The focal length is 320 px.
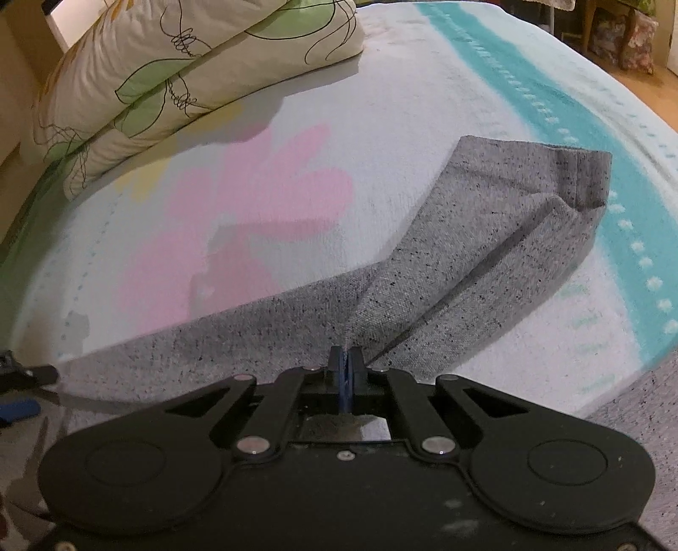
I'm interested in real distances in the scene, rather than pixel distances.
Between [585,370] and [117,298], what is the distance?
1.338ft

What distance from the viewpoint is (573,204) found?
7.16 inches

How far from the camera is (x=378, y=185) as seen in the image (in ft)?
0.85

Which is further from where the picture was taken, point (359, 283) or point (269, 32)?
point (269, 32)

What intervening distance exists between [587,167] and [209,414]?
0.28m

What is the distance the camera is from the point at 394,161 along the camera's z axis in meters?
0.27

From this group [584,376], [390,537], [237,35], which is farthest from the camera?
[237,35]

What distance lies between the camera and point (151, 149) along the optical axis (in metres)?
0.42

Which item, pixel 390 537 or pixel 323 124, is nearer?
pixel 390 537

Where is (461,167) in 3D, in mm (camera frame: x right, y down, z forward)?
(90, -93, 223)

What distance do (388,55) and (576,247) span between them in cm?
41.7

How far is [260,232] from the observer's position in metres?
0.26

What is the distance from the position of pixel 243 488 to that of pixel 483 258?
175 millimetres

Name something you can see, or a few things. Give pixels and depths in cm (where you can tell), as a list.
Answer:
- teal band [551,110]
- folded floral quilt [178,72]: 34.6 cm

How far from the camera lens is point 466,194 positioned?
208mm

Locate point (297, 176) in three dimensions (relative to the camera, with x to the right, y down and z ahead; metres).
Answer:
(-0.046, -0.104, 0.287)

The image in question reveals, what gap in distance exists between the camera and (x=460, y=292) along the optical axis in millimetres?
173

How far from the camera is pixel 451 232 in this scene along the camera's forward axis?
195mm
